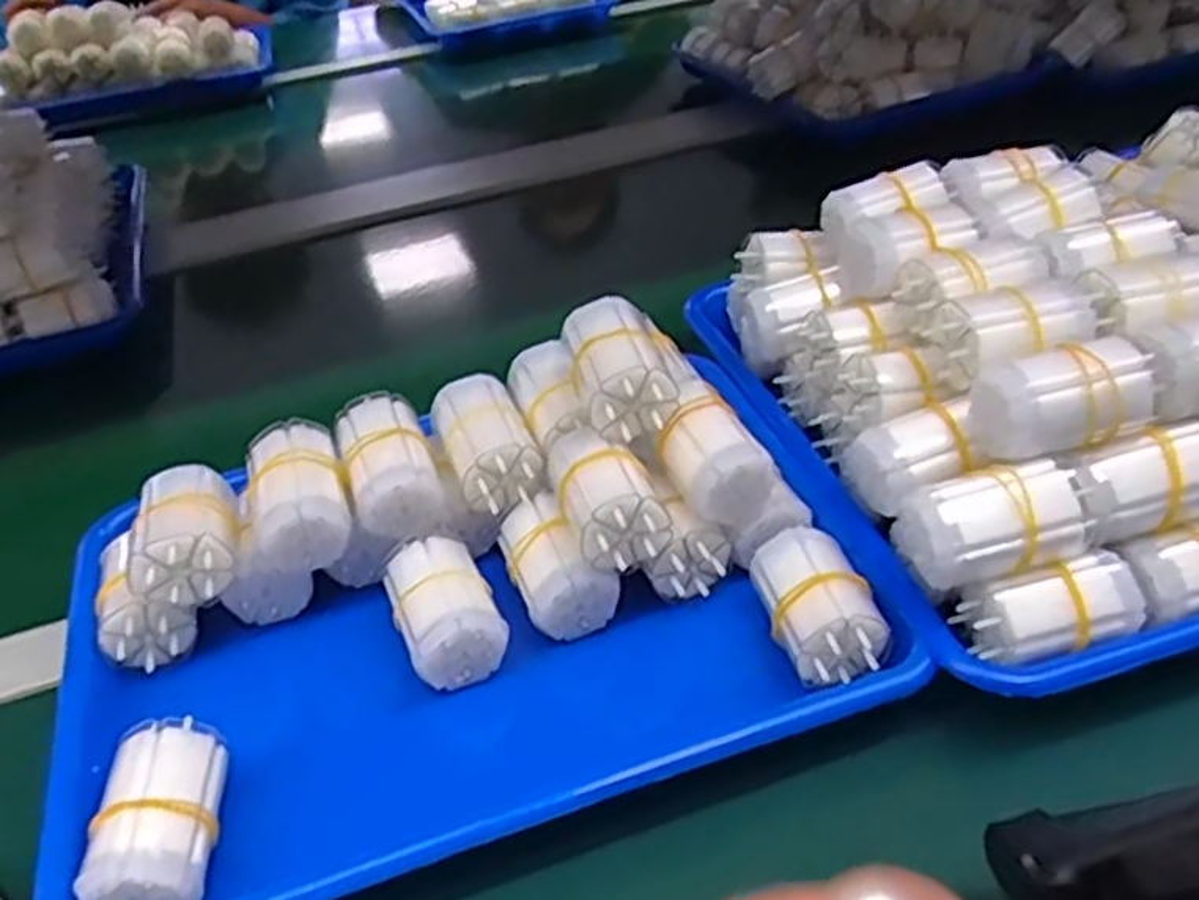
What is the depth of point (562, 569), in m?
0.416
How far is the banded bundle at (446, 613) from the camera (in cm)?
42.3
